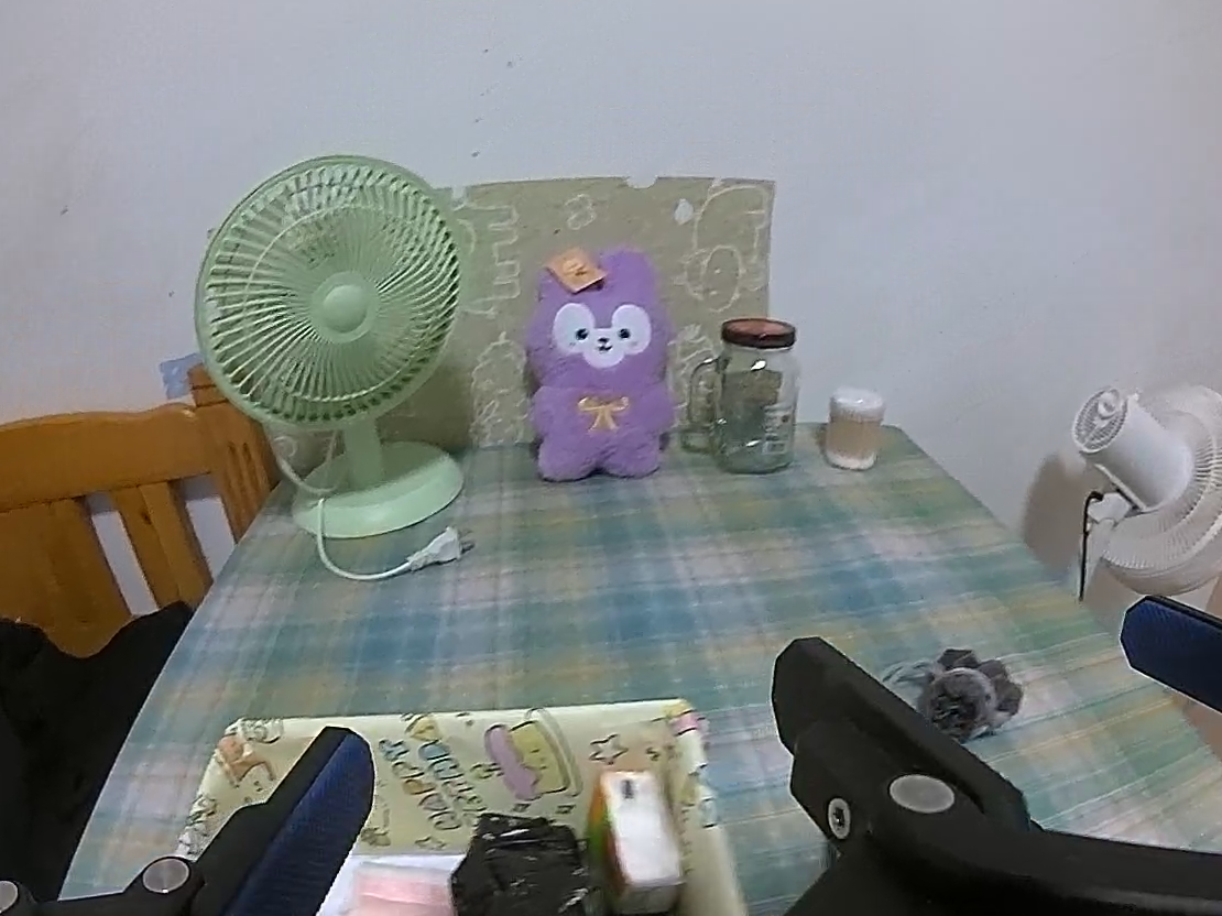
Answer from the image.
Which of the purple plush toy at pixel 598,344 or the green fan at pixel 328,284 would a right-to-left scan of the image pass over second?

the green fan

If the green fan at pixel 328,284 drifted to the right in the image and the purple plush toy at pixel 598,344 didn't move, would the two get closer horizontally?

yes

